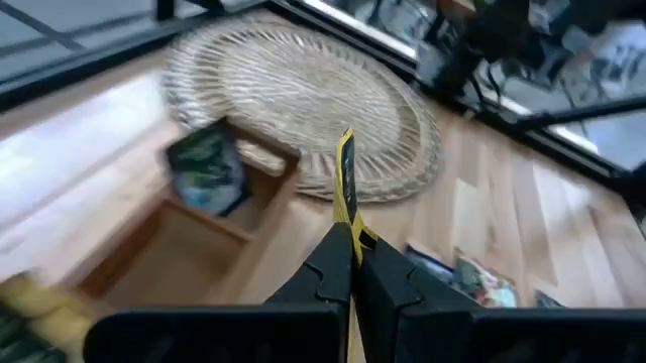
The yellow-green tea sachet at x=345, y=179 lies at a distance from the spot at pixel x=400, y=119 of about 39.1 cm.
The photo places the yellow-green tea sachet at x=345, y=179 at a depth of 11.1 cm.
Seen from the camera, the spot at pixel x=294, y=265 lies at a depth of 26.9 cm.
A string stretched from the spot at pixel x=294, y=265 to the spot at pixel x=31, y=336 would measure 16.5 cm.
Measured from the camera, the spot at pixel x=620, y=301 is 37.4 cm away.
